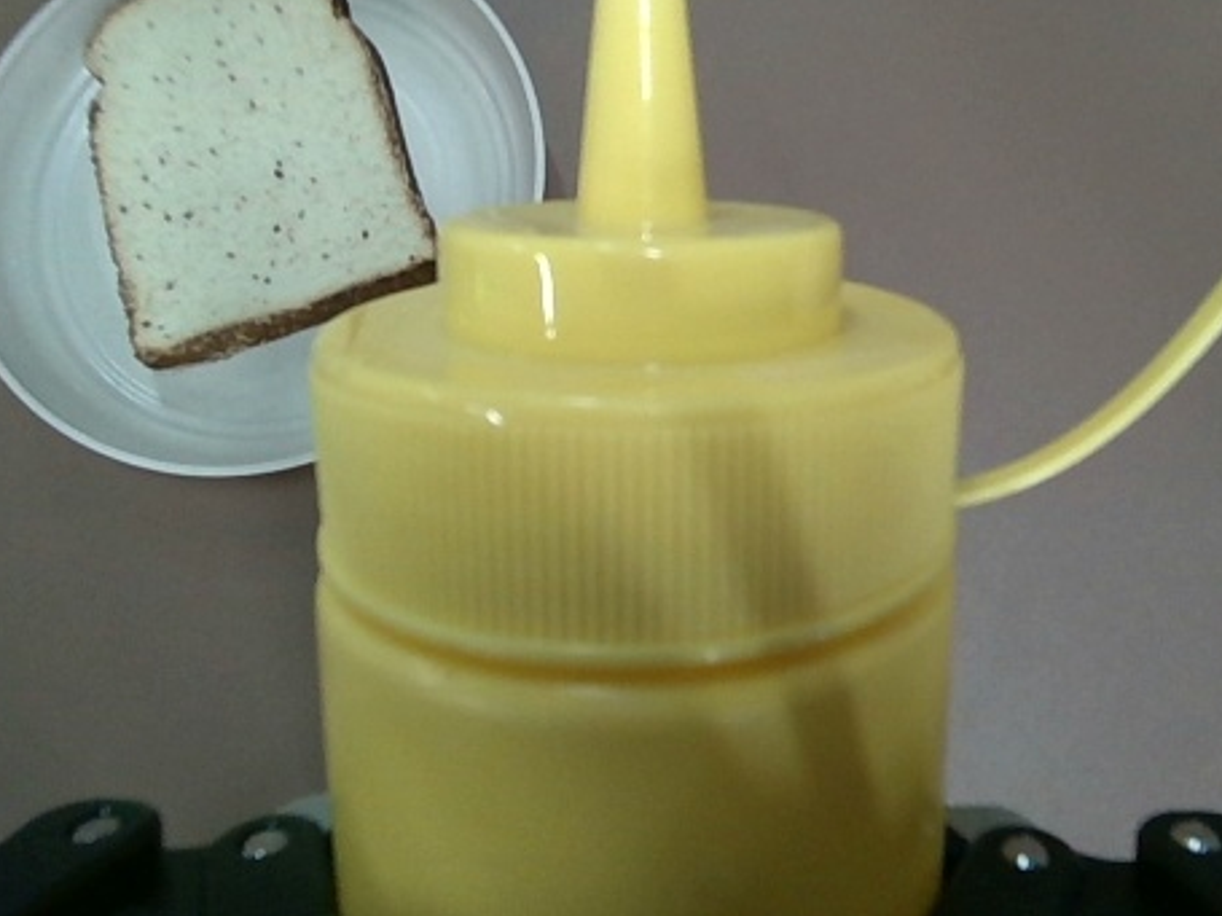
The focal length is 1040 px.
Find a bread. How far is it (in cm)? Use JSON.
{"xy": [264, 208], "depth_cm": 35.1}
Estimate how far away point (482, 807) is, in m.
0.082
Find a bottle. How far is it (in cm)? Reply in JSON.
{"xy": [635, 597], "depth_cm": 7.5}
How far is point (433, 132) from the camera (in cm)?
36.4
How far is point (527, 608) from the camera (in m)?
0.076
